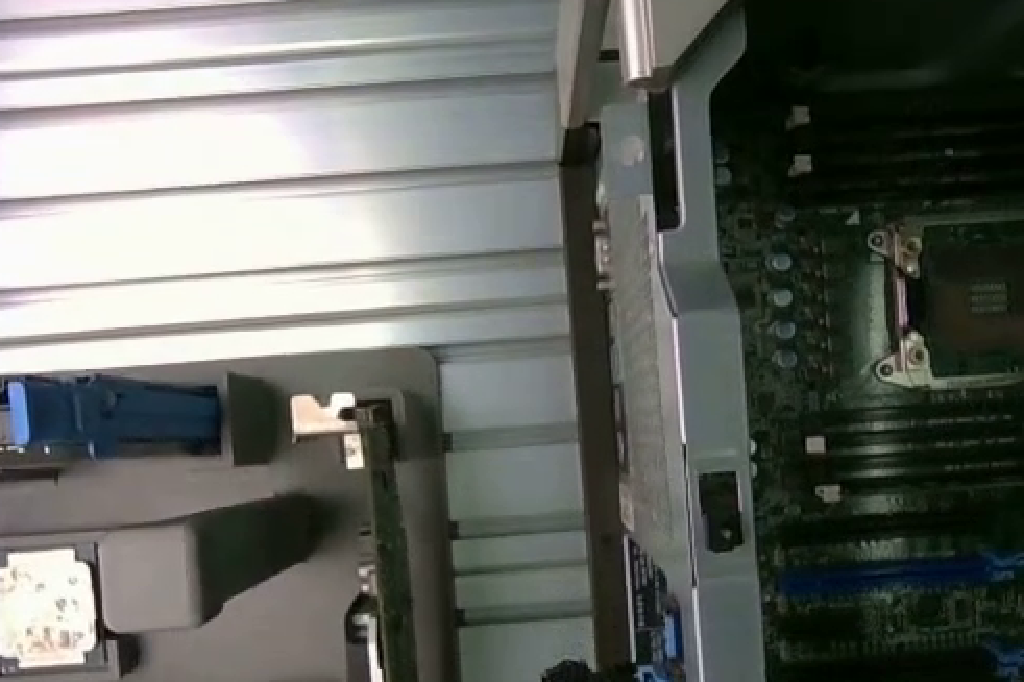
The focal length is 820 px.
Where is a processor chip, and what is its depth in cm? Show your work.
Position in the image: (44, 607)
Opposite edges: (39, 550), (48, 667)
Size in the image = sqrt((48 - 39)**2 + (667 - 550)**2) = 117 px
True size ~ 5.0 cm
Distance from the camera = focal length * true size / size in the image = 820 * 5.0 / 117 = 35.0 cm
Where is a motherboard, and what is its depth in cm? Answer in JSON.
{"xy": [977, 278], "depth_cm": 35.2}
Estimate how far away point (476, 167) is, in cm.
36.7
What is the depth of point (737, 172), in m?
0.35
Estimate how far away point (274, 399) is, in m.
0.36
